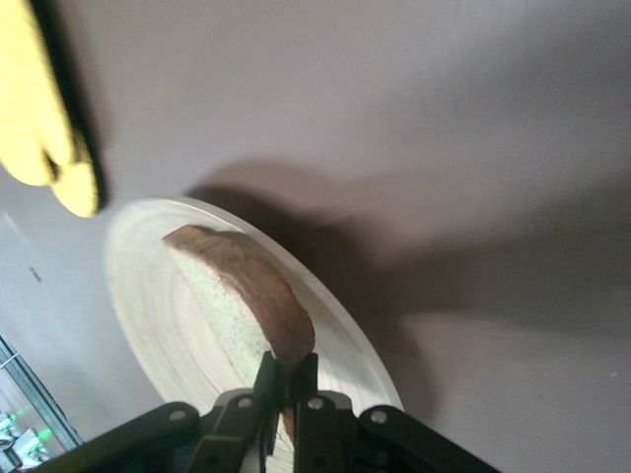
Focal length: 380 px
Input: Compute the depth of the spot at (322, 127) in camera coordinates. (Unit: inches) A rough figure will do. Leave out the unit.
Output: 8
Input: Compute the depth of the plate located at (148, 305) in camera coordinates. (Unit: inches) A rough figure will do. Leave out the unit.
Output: 14
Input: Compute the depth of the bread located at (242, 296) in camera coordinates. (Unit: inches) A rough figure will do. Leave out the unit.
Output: 6
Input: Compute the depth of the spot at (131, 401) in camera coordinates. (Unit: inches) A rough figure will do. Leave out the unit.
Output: 26
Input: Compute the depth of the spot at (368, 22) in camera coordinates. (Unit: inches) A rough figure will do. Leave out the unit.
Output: 7
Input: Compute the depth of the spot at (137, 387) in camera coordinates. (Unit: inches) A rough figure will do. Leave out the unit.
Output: 24
